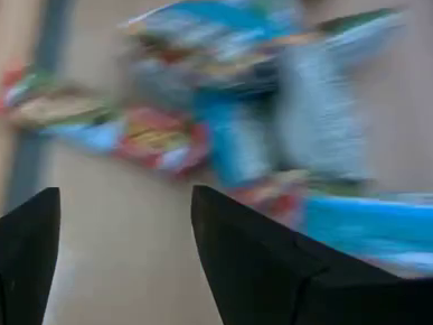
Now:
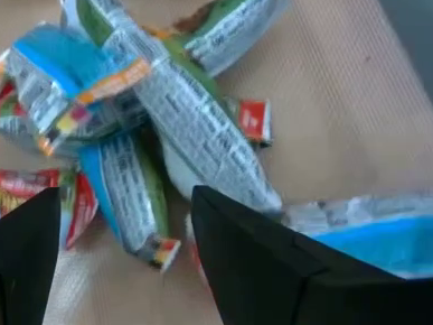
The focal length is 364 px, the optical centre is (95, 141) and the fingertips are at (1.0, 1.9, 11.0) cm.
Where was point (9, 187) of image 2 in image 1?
[137, 117]
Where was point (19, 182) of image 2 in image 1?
[148, 115]
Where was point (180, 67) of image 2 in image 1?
[313, 54]
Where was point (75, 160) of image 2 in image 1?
[201, 108]
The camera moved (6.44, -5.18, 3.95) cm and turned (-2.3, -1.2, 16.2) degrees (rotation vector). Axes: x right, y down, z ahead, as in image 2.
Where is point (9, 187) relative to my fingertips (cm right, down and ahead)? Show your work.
Same point in image 1: (137, 117)
Lens distortion: small
Without the rotation = (137, 117) rotated by (2.3, 1.2, -16.2) degrees = (134, 90)
Shift in x = 134 - 9 = 125 px
Pixels from centre = 134 - 95 = 39 px
Depth = (focal length * move right - pixels from centre * move ahead) / shift = (364 * 6.44 - 39 * 3.95) / 125 = (2344.16 - 154.05) / 125 = 2190.11 / 125 = 17.5 cm
Right of the camera = (x - centre x) * depth / focal length = (9 - 95) * 17.5 / 364 = -4.1 cm
Down from the camera = (y - centre y) * depth / focal length = (187 - 141) * 17.5 / 364 = 2.2 cm
From the fingertips = (right, down, depth) - fingertips = (-4.1, 2.2, 17.5) - (1.0, 1.9, 11.0) = (-5.1, 0.3, 6.5) cm
Between the fingers? no
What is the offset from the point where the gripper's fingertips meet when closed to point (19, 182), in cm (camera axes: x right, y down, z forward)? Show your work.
Same point in image 1: (148, 115)
Lens distortion: small
Without the rotation = (148, 115) rotated by (2.3, 1.2, -16.2) degrees = (144, 85)
Shift in x = 144 - 19 = 125 px
Pixels from centre = 144 - 95 = 49 px
Depth = (focal length * move right - pixels from centre * move ahead) / shift = (364 * 6.44 - 49 * 3.95) / 125 = (2344.16 - 193.55) / 125 = 2150.61 / 125 = 17.2 cm
Right of the camera = (x - centre x) * depth / focal length = (19 - 95) * 17.2 / 364 = -3.6 cm
Down from the camera = (y - centre y) * depth / focal length = (182 - 141) * 17.2 / 364 = 1.9 cm
From the fingertips = (right, down, depth) - fingertips = (-3.6, 1.9, 17.2) - (1.0, 1.9, 11.0) = (-4.6, 0.0, 6.2) cm
Between the fingers? no
